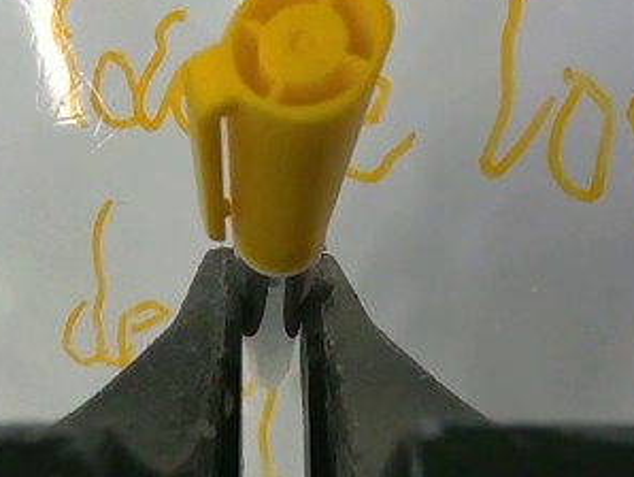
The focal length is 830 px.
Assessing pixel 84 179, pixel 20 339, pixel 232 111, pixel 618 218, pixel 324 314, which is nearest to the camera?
pixel 232 111

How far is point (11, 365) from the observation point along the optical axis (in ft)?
0.844

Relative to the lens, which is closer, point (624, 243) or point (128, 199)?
point (624, 243)

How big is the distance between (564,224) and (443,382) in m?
0.051

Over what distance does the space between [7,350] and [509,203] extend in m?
0.159

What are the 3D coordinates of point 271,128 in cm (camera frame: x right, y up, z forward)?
(-0.4, 0.9, 6.8)

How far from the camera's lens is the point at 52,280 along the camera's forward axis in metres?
0.242

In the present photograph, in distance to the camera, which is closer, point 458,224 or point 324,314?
point 324,314

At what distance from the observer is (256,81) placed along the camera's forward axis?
0.065 meters

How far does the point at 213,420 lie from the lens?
0.083 meters

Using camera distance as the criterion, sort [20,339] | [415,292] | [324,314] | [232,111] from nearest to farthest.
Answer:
[232,111], [324,314], [415,292], [20,339]

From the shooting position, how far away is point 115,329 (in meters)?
0.240

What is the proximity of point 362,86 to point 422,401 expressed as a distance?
0.037 metres

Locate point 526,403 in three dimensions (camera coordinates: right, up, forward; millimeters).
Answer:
(51, -40, 207)

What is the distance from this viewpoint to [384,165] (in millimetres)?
199

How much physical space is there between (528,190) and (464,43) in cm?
3.6

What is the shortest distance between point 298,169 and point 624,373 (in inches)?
5.78

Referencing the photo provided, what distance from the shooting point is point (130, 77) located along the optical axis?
213 mm

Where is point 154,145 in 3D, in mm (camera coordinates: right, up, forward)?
(-43, 25, 217)

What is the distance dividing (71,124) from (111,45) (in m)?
0.026

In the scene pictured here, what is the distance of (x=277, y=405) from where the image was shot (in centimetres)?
23.0

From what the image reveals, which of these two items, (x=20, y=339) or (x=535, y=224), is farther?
(x=20, y=339)

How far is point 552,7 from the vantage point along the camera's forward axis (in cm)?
17.5
